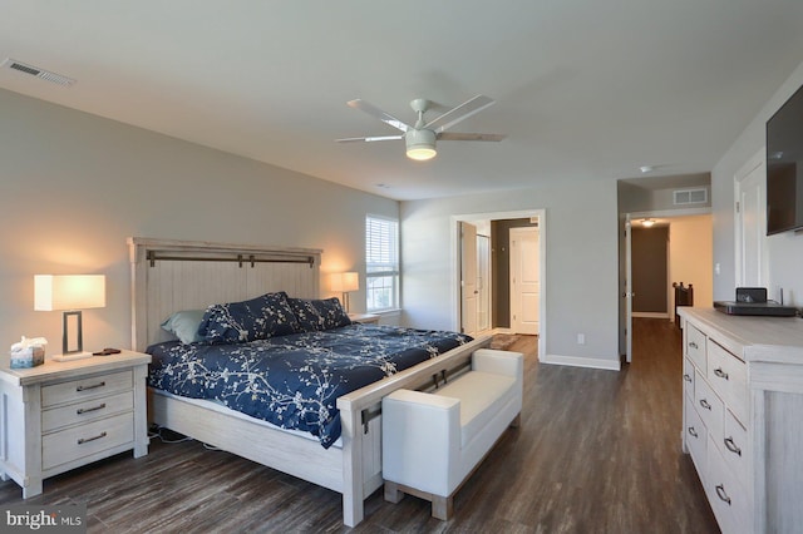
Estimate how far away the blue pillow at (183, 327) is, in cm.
338.7
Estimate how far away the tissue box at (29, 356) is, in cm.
252.3
